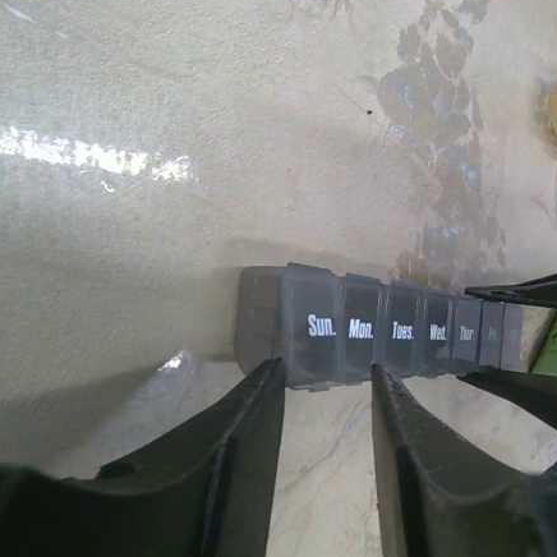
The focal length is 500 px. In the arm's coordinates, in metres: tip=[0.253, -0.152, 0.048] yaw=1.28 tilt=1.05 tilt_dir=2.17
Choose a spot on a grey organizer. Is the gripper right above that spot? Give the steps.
Grey organizer: pixel (334, 326)
Going straight down, the gripper lands at: (293, 366)
Gap right in the image ≈ 0.020 m
Gap up in the image ≈ 0.010 m
Image right, in the arm's axes = (cos(yaw), sin(yaw)) = (cos(1.28), sin(1.28)) = (0.287, 0.958)
Image up, in the arm's axes = (-sin(yaw), cos(yaw)) = (-0.958, 0.287)
Move = gap right * image right + gap up * image up = 0.020 * (0.287, 0.958) + 0.010 * (-0.958, 0.287) = (-0.004, 0.022) m
New position = tip + move = (0.253, -0.152) + (-0.004, 0.022) = (0.249, -0.130) m
Distance to move = sqrt((-0.004)^2 + 0.022^2) = 0.022 m
Lined up (within 0.02 m)? 0.022 >= 0.02, so no
